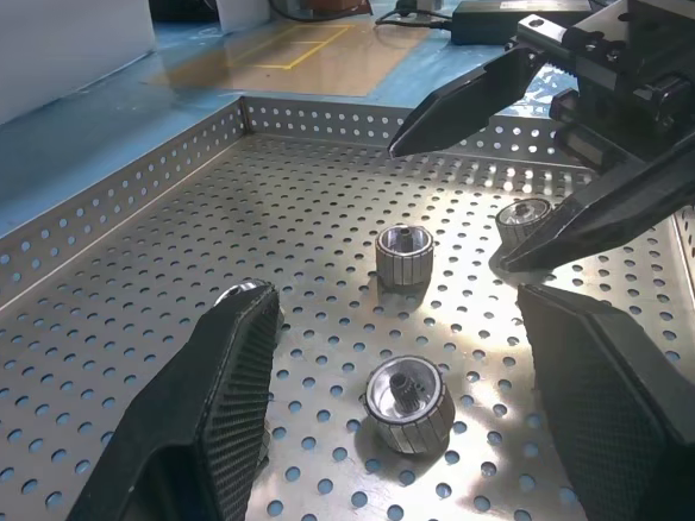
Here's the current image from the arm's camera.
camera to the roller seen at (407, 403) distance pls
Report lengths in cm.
Roughly 18.7 cm from the viewpoint.
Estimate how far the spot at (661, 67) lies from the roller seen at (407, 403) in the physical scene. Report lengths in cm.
It comes to 15.4 cm.
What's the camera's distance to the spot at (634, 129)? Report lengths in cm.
It's roughly 17.9 cm from the lens.
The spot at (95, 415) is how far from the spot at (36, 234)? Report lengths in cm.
My estimate is 15.0 cm.
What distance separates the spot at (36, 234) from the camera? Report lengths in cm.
That's 30.3 cm.
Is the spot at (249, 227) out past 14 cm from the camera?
Yes
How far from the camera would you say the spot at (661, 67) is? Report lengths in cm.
Somewhere near 16.0 cm.
